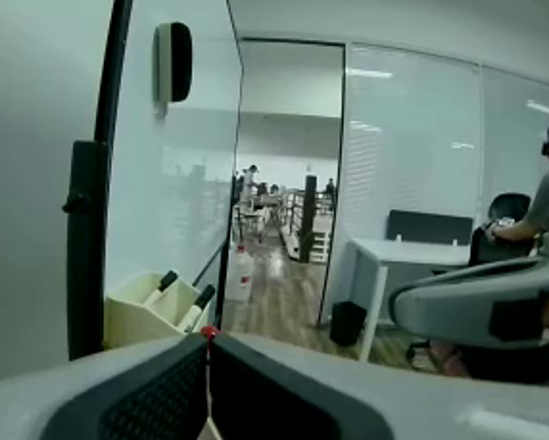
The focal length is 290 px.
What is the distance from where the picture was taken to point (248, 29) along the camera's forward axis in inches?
84.26

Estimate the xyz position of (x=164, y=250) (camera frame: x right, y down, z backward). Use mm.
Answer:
(-187, 55, -471)

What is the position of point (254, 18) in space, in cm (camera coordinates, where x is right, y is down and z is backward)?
(-10.7, -169.9, -213.0)

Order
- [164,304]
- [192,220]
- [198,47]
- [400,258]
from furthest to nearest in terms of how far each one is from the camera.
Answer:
1. [400,258]
2. [192,220]
3. [198,47]
4. [164,304]

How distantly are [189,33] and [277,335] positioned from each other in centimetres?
214.5

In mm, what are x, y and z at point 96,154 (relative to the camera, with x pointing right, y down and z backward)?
(-163, -60, -231)

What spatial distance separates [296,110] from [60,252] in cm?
240.9

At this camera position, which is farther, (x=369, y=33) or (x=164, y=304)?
(x=369, y=33)

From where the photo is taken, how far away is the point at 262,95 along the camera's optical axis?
2.609 m

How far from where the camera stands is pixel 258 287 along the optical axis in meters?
3.011

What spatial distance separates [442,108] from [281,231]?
6.799 ft

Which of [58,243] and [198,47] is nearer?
[198,47]

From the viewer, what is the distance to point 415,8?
7.190 feet

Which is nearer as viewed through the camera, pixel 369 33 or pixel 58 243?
pixel 58 243

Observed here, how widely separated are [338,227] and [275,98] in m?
1.321

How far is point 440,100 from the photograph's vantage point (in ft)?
7.522

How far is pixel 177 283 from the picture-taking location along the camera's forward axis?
15.61 inches

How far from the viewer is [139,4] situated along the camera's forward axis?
10.01 inches

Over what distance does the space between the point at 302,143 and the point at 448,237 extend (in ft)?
5.269

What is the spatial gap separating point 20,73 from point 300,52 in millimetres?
2380

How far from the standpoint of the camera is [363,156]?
2.309 meters

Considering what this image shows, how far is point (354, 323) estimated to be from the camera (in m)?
2.108

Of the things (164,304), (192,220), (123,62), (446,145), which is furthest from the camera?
(446,145)
